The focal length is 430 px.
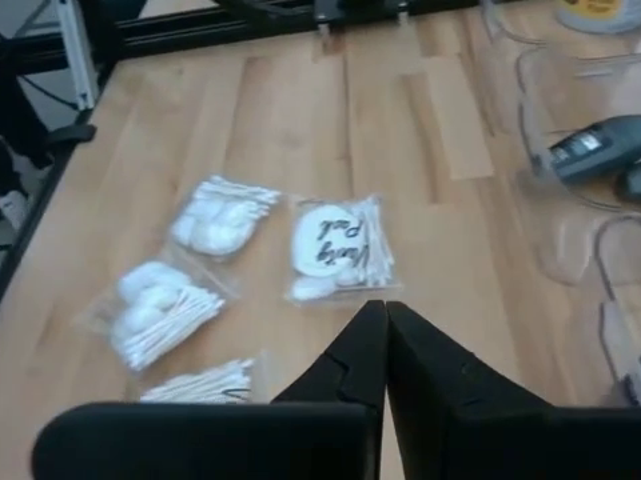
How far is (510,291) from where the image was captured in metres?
0.33

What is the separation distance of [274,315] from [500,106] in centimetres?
32.0

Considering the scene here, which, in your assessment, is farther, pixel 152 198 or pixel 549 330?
pixel 152 198

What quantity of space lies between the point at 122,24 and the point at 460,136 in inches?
20.72

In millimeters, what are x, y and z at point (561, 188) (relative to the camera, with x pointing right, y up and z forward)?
(216, 46, 371)

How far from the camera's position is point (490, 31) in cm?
52.2

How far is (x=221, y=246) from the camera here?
0.39m

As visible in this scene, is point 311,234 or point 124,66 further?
point 124,66

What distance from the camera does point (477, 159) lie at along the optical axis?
1.345ft

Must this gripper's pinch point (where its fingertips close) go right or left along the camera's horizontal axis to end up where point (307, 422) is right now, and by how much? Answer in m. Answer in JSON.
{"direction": "left", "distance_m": 0.019}

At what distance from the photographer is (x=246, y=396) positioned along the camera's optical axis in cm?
30.2

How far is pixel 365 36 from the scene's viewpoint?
56.9 centimetres

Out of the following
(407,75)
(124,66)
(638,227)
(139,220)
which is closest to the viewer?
(638,227)

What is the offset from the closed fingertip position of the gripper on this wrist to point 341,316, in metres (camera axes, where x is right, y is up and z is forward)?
(-0.001, -0.041, 0.232)

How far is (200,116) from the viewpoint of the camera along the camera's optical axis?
20.85 inches

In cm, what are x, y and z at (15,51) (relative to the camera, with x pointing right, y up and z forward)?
(-45.5, 28.3, 67.6)

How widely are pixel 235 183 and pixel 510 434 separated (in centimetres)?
41.0

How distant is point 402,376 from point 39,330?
1.334 ft

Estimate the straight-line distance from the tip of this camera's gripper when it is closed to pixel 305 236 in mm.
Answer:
255

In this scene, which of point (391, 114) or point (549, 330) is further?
point (391, 114)

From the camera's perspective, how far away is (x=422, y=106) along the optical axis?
46.9 cm

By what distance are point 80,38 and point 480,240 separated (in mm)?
567

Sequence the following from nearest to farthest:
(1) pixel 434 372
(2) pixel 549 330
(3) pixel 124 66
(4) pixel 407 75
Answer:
(1) pixel 434 372, (2) pixel 549 330, (4) pixel 407 75, (3) pixel 124 66

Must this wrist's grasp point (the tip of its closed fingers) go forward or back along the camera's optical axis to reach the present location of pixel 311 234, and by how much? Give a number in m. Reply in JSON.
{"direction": "forward", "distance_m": 0.251}

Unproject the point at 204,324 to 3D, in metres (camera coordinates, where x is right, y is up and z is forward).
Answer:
(-0.093, -0.069, 0.359)

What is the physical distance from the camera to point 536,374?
287 mm

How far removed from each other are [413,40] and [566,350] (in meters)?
0.42
